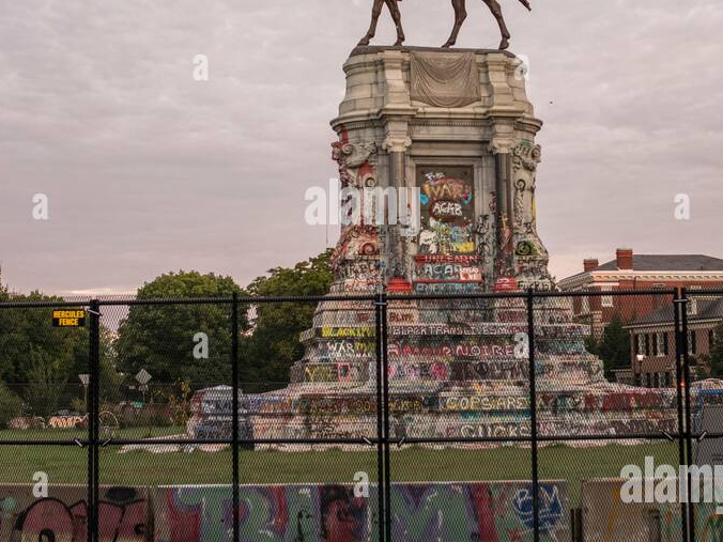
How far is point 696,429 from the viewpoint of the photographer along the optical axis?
15257 millimetres

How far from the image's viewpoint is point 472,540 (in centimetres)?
1417

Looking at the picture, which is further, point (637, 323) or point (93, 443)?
point (637, 323)

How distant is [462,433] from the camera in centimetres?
3440

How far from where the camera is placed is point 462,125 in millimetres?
40655

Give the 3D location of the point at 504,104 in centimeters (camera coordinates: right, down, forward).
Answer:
(503, -588, 4033)

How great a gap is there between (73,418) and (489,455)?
1289 cm

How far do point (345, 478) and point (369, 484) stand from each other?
943cm

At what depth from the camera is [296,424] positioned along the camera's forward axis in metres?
34.8

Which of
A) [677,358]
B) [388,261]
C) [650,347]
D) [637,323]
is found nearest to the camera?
[677,358]

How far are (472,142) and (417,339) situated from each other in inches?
313

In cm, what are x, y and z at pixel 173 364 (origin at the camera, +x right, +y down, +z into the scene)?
(-930, 460, 5694)

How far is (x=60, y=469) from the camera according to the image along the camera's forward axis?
28006mm

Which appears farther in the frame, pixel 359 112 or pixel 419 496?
pixel 359 112

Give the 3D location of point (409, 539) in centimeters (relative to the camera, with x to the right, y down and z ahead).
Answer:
(58, 328, 1407)

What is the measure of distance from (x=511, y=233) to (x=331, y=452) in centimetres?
1203

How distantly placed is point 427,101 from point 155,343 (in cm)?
2980

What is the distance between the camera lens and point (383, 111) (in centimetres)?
3978

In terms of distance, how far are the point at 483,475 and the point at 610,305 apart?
48516mm

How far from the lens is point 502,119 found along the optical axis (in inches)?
1578

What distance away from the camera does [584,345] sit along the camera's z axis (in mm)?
39496

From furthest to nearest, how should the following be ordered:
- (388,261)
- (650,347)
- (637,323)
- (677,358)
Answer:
(388,261)
(650,347)
(637,323)
(677,358)
